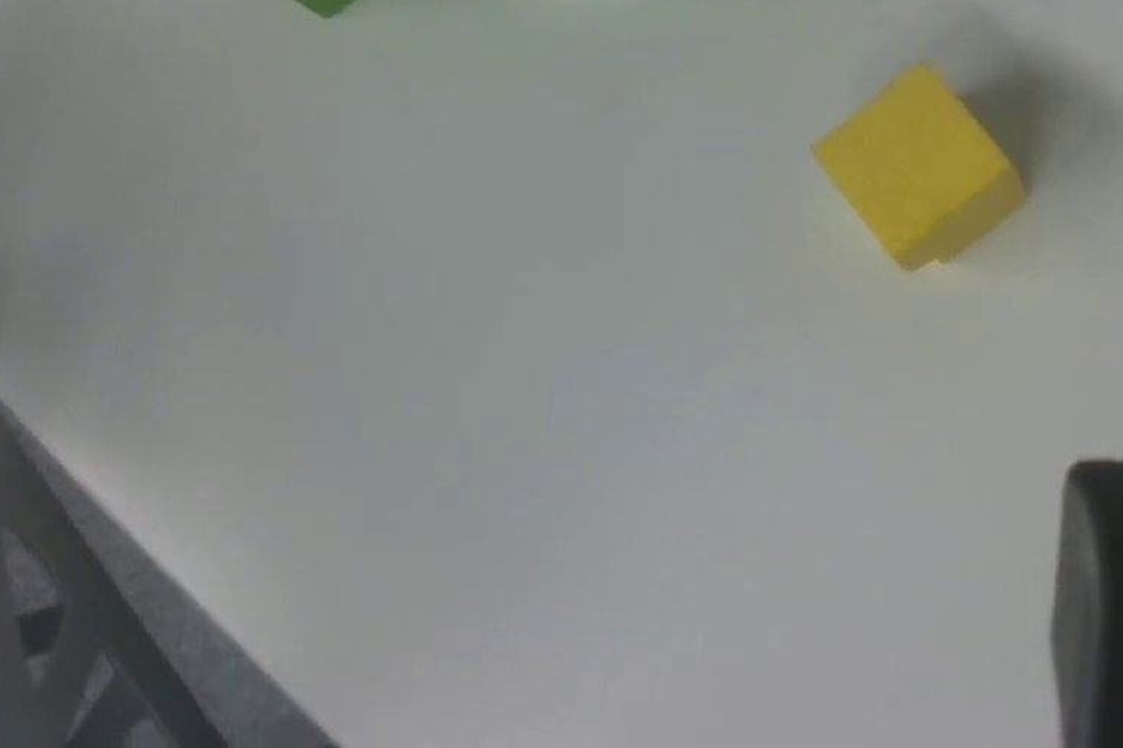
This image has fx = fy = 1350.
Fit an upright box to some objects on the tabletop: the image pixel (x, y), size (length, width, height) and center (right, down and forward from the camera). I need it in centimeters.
yellow cube: [915, 164]; [3.8, 3.4, 3.6]; [8.8, -4.5, 31.5] cm

